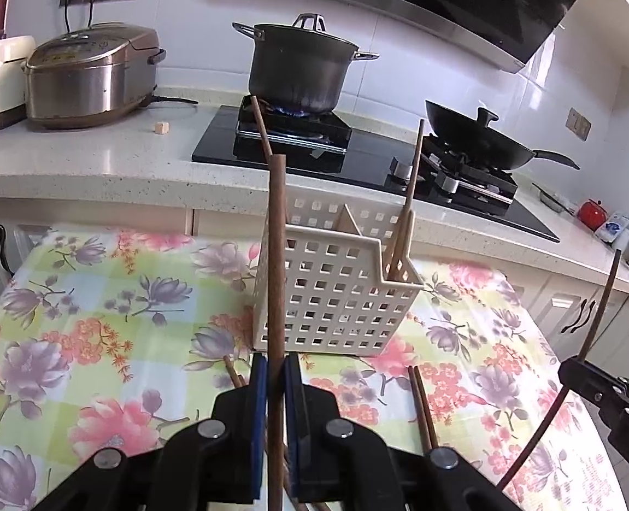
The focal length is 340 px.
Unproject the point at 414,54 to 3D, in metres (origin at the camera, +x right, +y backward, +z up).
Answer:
(0.319, -0.868, 0.612)

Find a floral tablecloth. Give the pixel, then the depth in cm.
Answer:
[86, 332], 27.8 cm

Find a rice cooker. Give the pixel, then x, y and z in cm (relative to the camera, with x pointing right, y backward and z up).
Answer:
(92,75), at (-38.1, -44.2, 33.5)

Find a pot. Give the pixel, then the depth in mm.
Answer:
[299, 64], 538 mm

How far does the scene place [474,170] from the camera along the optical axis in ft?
2.264

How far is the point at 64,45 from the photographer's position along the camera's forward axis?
1.341 ft

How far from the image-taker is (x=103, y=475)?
2.06 inches

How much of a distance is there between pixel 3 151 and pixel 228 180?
0.443 meters

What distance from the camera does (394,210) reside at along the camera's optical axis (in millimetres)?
342

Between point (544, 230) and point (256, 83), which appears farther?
point (544, 230)

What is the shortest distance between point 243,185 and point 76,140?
345mm

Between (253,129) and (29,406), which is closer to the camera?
(29,406)

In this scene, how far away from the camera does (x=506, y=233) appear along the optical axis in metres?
0.551

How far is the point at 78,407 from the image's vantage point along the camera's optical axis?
213mm

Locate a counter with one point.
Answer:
[59, 157]

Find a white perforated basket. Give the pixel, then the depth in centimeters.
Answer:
[332,293], 28.9 centimeters

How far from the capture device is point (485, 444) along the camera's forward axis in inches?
11.34

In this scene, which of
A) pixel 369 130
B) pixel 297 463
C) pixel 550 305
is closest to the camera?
pixel 297 463

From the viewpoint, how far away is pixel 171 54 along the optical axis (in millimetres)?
767

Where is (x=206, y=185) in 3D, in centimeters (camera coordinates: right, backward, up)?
(-13.2, -39.8, 8.9)

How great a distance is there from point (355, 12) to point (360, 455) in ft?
3.383

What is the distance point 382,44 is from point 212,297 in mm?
885

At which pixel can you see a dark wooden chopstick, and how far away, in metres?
[276,271], 0.111 metres
